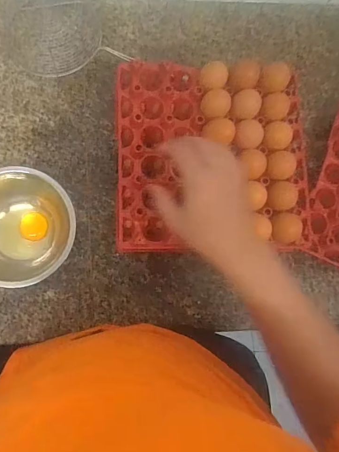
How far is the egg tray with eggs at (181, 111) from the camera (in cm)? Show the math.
Edge pixels: (116, 156), (305, 156)
Physical size ≈ 28.1 cm
Size in the image = 305 − 116 = 189 px
Focal length ≈ 360 px
Depth = focal length × physical size ÷ size in the image = 360 × 28.1 ÷ 189 = 53.5 cm
